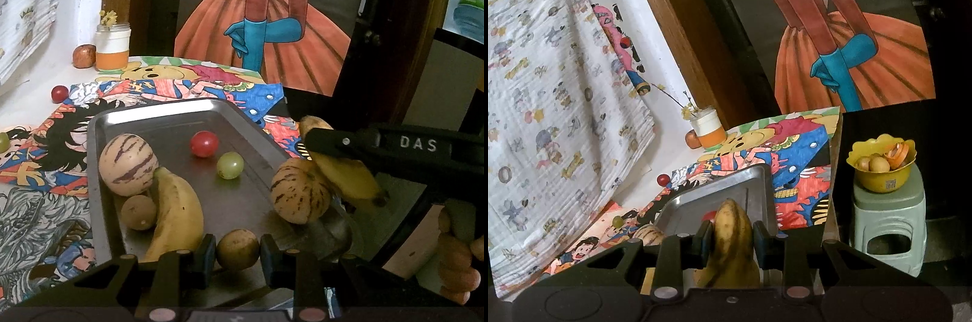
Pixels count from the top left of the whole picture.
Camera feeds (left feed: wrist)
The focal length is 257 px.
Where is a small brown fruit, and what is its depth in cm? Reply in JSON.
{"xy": [138, 212], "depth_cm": 17.6}
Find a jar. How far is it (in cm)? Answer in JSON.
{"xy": [112, 51], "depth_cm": 45.8}
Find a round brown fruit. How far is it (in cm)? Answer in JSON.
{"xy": [238, 249], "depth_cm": 13.5}
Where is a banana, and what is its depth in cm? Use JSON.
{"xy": [176, 212], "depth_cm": 16.5}
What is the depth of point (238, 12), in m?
0.696
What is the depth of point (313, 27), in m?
0.732
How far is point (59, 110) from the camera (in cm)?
32.0
